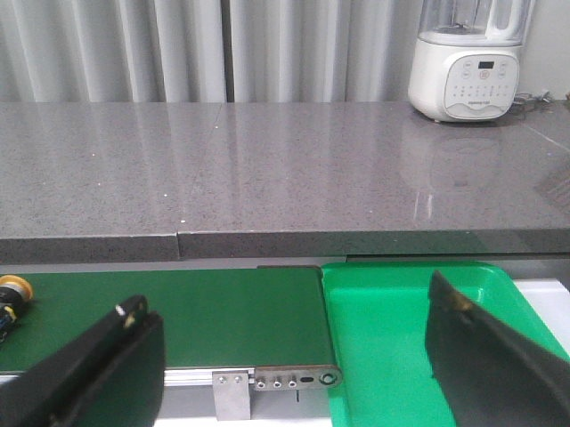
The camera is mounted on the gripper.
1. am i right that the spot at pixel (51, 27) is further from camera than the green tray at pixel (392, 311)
yes
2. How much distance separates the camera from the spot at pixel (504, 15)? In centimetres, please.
92.6 centimetres, roughly.
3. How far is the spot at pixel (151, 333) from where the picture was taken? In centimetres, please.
It's roughly 10.8 centimetres from the lens.
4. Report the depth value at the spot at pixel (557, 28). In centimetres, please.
107.0 centimetres.
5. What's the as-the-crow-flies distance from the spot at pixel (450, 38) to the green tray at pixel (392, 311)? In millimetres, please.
approx 617 millimetres
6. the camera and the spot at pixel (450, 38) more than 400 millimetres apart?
yes
